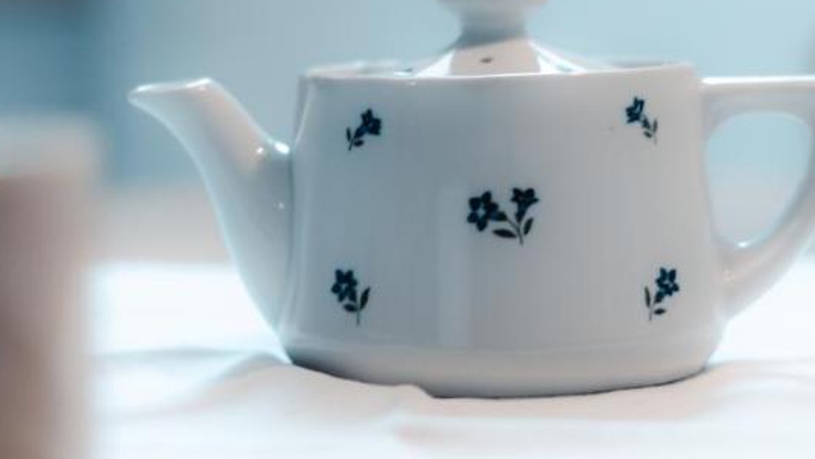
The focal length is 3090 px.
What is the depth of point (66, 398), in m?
0.613
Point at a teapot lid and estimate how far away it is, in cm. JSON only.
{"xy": [496, 25], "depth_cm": 84.6}
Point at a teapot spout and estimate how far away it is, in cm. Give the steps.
Pixel: (234, 178)
Opposite edges: (186, 81), (275, 321)
Size in the image = sqrt((275 - 186)**2 + (321 - 81)**2) = 256 px
True size ~ 7.1 cm
Distance from the camera = focal length * true size / size in the image = 3090 * 7.1 / 256 = 85.7 cm
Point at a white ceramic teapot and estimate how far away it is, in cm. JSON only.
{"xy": [499, 204], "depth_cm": 80.1}
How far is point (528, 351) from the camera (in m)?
0.801
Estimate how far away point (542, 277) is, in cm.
79.8
